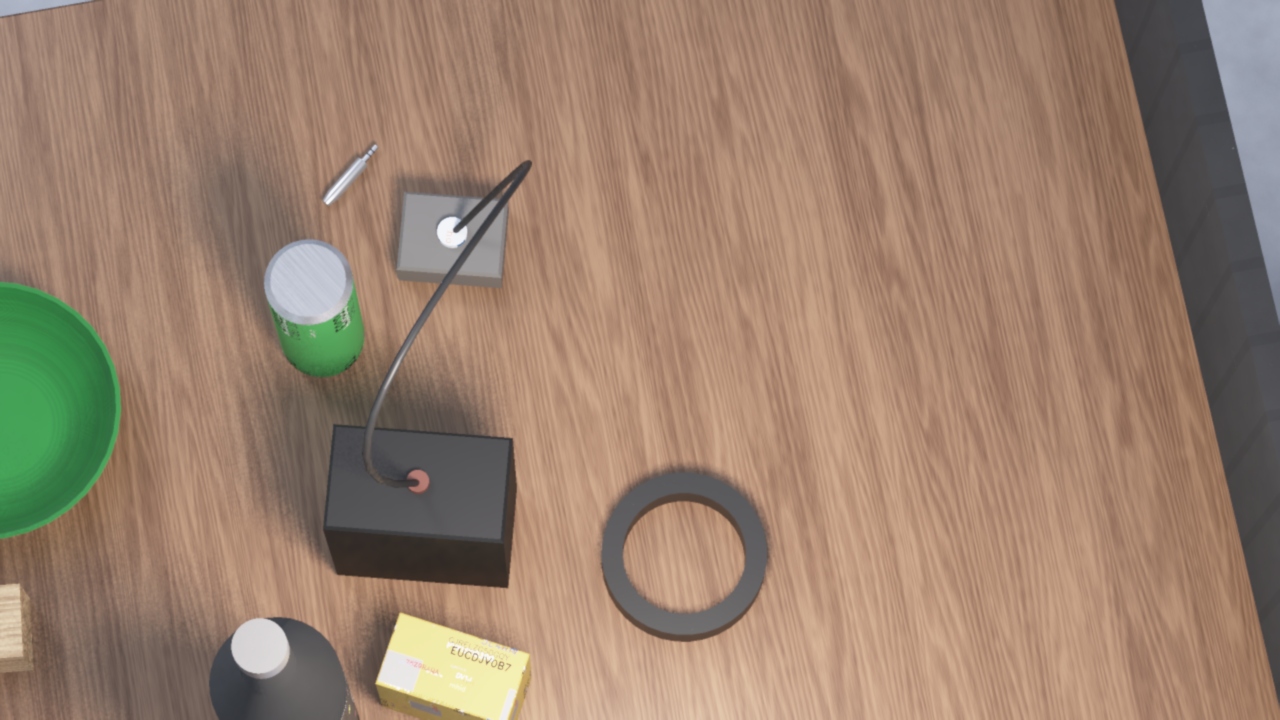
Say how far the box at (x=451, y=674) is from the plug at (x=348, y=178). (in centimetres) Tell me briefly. 35 centimeters
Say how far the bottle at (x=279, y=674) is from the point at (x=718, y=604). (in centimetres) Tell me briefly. 36 centimeters
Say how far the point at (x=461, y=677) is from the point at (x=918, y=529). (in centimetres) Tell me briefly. 31 centimeters
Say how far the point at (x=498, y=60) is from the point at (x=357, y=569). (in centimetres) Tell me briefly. 35 centimeters
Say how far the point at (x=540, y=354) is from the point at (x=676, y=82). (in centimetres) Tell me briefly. 20 centimeters
